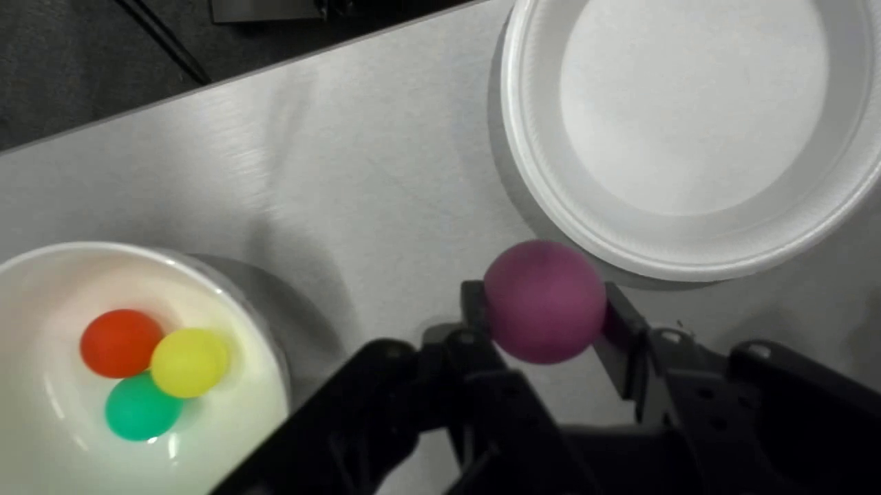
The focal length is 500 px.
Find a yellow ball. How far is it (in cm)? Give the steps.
Pixel: (189, 361)
Opposite edges: (183, 399), (198, 327)
Size in the image = sqrt((198 - 183)^2 + (399 - 327)^2) = 74 px
Physical size ≈ 4.1 cm
Distance from the camera = focal length * physical size / size in the image = 500 * 4.1 / 74 = 27.7 cm
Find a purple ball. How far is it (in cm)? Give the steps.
Pixel: (544, 303)
Opposite edges: (541, 240), (551, 364)
Size in the image = sqrt((551 - 541)^2 + (364 - 240)^2) = 124 px
Physical size ≈ 3.9 cm
Distance from the camera = focal length * physical size / size in the image = 500 * 3.9 / 124 = 15.7 cm
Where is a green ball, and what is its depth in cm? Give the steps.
Pixel: (143, 408)
Opposite edges: (114, 388), (166, 431)
Size in the image = sqrt((166 - 114)^2 + (431 - 388)^2) = 67 px
Physical size ≈ 3.9 cm
Distance from the camera = focal length * physical size / size in the image = 500 * 3.9 / 67 = 29.1 cm
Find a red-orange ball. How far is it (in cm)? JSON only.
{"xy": [122, 343], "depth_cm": 28.9}
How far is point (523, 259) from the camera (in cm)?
15.7
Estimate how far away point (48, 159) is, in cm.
30.6
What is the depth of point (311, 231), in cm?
31.7
